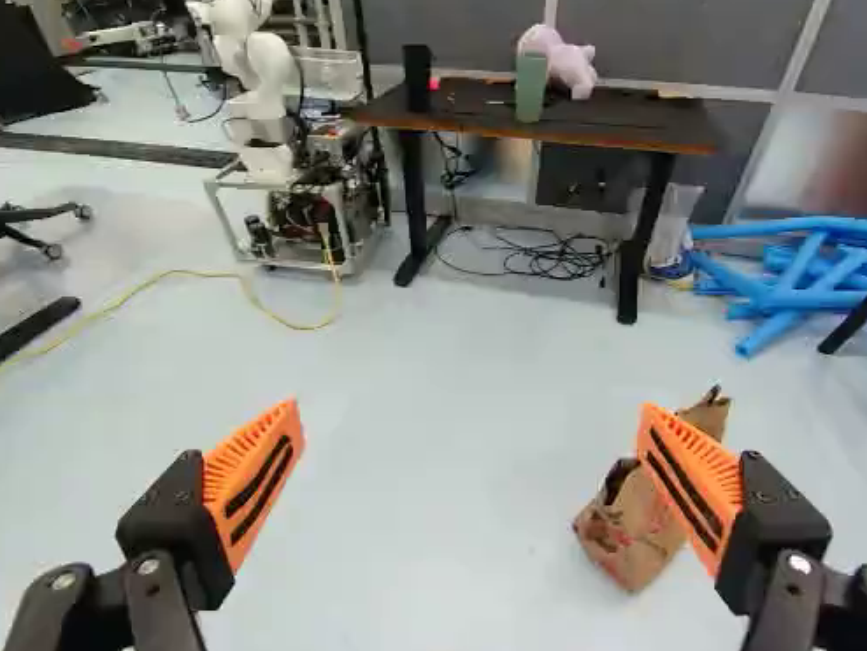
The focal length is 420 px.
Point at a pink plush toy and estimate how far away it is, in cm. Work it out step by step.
Pixel: (562, 62)
Edge pixels: (524, 34), (596, 80)
Apparent size = √((596 - 524)² + (80 - 34)²) = 85 px
Actual size ≈ 28.5 cm
Distance = focal length × actual size / apparent size = 420 × 28.5 / 85 = 140.8 cm
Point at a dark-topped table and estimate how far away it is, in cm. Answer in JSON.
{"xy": [630, 125], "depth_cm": 122.5}
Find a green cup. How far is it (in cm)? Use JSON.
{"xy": [529, 86], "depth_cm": 116.0}
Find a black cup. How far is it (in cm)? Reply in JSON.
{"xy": [418, 79], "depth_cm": 127.0}
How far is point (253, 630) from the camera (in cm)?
82.6
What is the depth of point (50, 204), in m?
2.308
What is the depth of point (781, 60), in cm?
142.3
